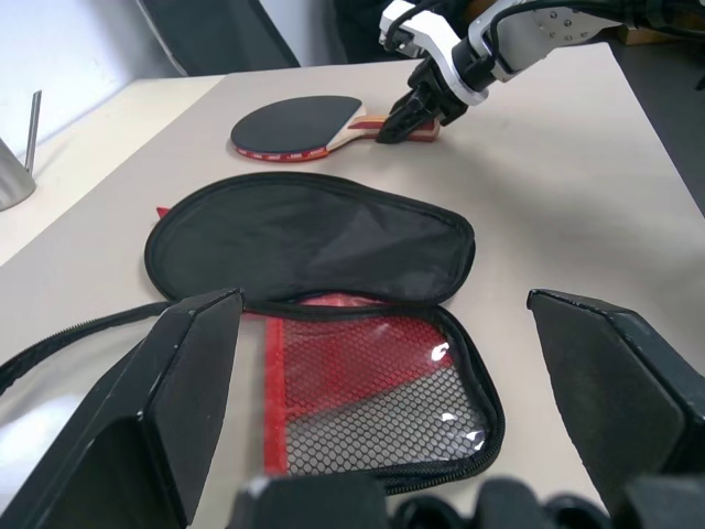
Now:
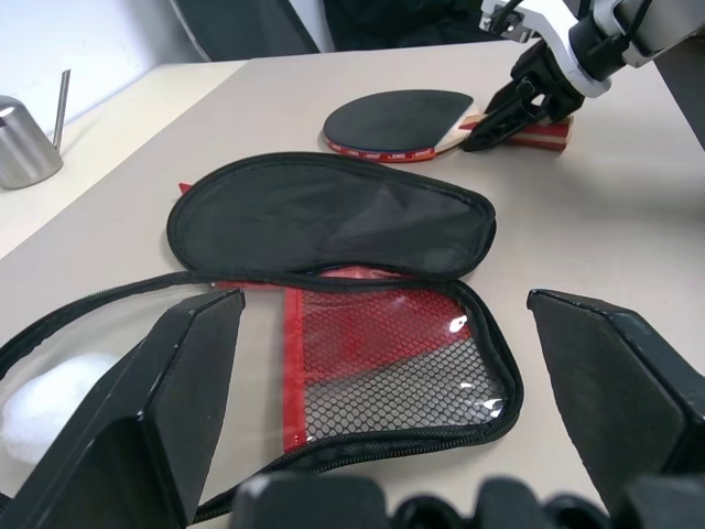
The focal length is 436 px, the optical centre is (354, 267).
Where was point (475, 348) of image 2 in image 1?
[457, 377]
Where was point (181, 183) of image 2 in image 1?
[158, 207]
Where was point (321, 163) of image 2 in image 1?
[299, 183]
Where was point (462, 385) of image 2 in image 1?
[444, 416]
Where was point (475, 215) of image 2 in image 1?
[454, 236]
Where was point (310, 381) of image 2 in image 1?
[291, 417]
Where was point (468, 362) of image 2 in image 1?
[450, 391]
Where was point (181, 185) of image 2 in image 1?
[158, 209]
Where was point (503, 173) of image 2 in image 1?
[482, 191]
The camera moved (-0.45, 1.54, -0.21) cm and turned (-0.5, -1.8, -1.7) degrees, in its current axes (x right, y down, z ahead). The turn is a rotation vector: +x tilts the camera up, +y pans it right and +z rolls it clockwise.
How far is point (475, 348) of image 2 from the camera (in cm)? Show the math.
Match in image 1: (457, 377)
Lens distortion: small
With the camera's turn undone = (457, 377) rotated by (0.5, 1.8, 1.7) degrees = (468, 377)
Parallax in y = 377 - 348 = 29 px
Pixels from centre = 377 - 267 = 110 px
Depth = (focal length × move down - pixels from centre × move ahead) / parallax = (436 × 1.54 - 110 × (-0.21)) / 29 = (671.44 - (-23.1)) / 29 = 694.54 / 29 = 23.9 cm
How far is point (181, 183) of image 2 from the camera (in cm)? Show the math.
Match in image 1: (158, 207)
Lens distortion: small
With the camera's turn undone = (158, 207) rotated by (0.5, 1.8, 1.7) degrees = (176, 198)
Parallax in y = 198 - 183 = 15 px
Pixels from centre = 198 - 267 = -69 px
Depth = (focal length × move down - pixels from centre × move ahead) / parallax = (436 × 1.54 - (-69) × (-0.21)) / 15 = (671.44 - 14.49) / 15 = 656.95 / 15 = 43.8 cm
